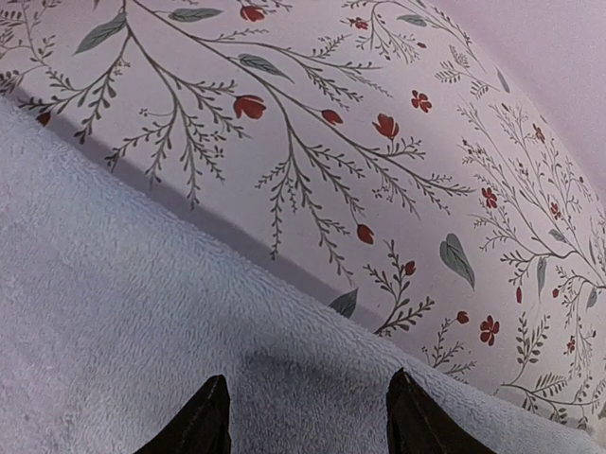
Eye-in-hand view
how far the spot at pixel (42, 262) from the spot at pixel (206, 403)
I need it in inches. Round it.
Around 3 inches.
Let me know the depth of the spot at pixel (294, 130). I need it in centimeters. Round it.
Around 15 centimeters.
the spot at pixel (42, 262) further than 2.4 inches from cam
Yes.
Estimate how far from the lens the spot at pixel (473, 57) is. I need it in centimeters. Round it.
Around 23 centimeters.
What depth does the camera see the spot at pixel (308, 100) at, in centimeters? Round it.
Around 15 centimeters.
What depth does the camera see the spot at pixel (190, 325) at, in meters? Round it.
Around 0.10 meters.
